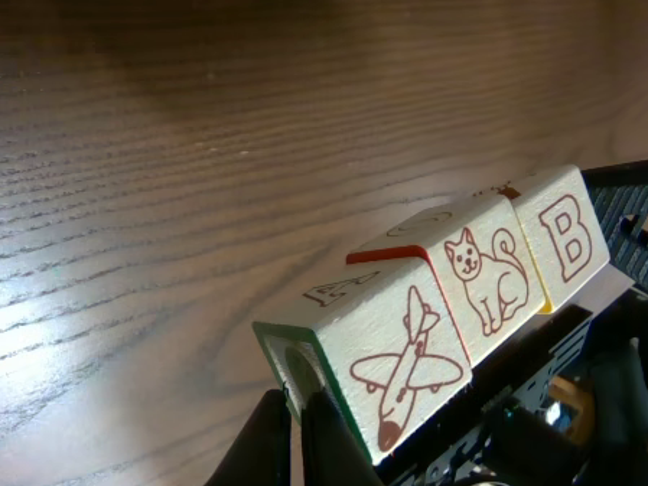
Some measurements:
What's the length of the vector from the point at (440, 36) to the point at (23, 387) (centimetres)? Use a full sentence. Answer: The actual distance between the point at (440, 36) and the point at (23, 387) is close to 23.3 centimeters.
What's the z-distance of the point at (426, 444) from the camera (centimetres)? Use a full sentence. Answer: The distance between the lens and the point at (426, 444) is 36.4 centimeters.
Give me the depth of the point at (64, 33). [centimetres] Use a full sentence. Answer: From where the picture was taken, the point at (64, 33) is about 12.6 centimeters away.
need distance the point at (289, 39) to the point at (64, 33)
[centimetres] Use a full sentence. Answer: The point at (64, 33) lies at a distance from the point at (289, 39) of about 7.9 centimeters.
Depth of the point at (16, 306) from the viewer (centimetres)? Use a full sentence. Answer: The range from the camera to the point at (16, 306) is 14.3 centimeters.
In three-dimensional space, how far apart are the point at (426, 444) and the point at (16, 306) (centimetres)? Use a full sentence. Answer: The real-world distance between the point at (426, 444) and the point at (16, 306) is approximately 31.4 centimeters.
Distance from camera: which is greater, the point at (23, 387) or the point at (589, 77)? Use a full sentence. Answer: Of the point at (23, 387) and the point at (589, 77), the one with the larger depth is the point at (589, 77).
